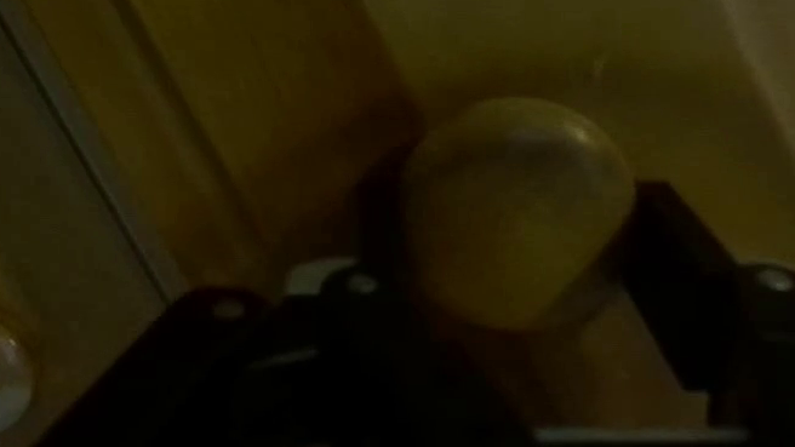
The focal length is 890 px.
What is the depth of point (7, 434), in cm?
32.7
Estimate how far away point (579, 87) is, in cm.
17.2
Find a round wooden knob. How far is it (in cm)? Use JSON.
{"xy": [514, 185], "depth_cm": 15.9}
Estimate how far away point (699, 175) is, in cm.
17.2
